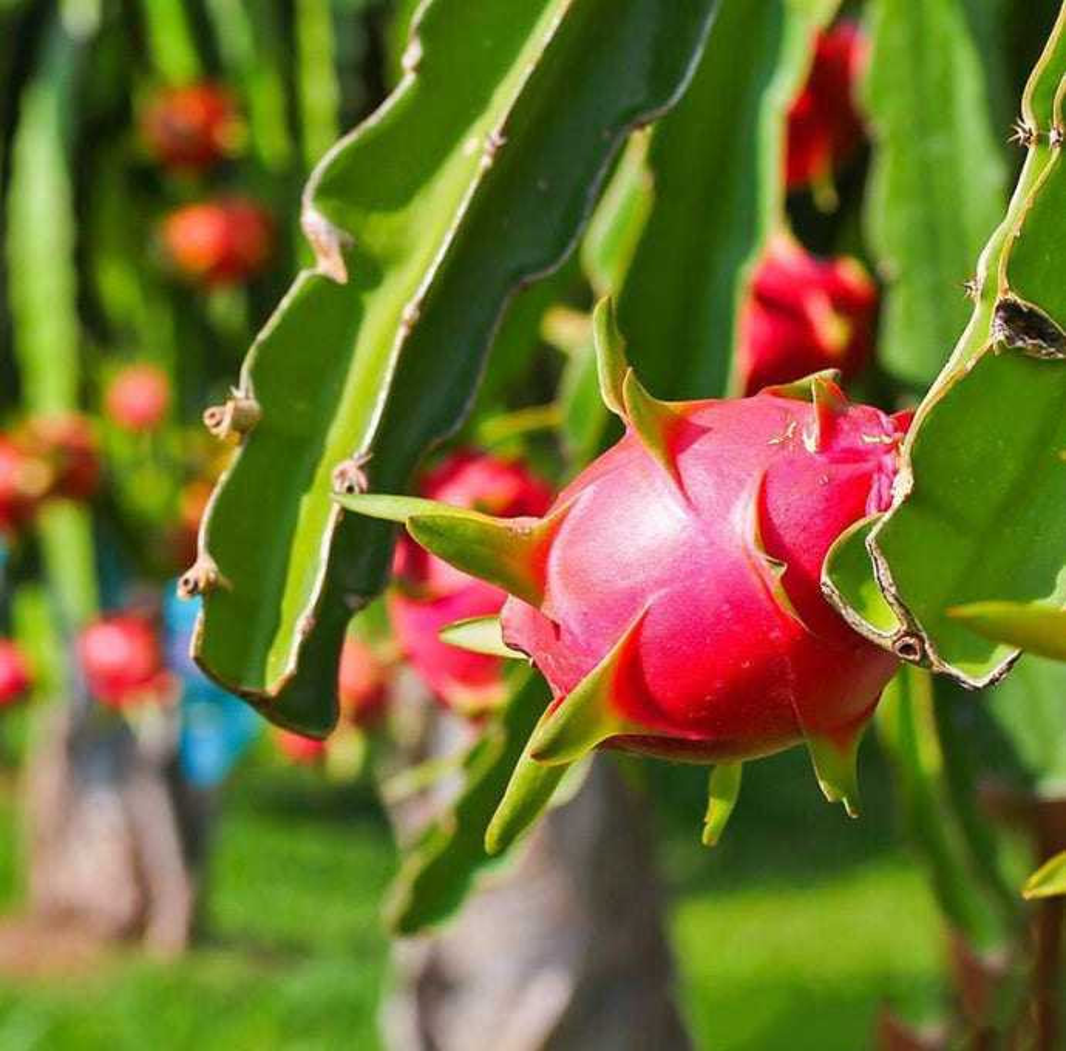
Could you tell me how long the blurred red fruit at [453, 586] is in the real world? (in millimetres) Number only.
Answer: 97
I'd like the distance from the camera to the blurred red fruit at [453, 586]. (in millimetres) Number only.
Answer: 1105
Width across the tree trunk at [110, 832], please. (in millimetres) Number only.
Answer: 233
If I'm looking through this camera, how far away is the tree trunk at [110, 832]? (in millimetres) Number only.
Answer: 3634
